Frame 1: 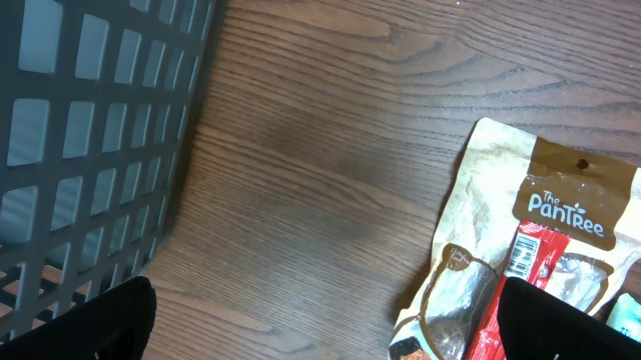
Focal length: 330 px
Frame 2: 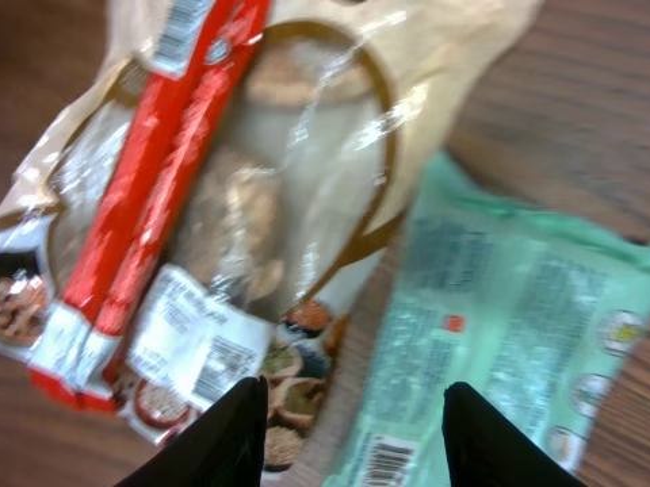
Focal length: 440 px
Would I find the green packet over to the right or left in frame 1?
Right.
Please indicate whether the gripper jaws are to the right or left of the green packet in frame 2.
Left.
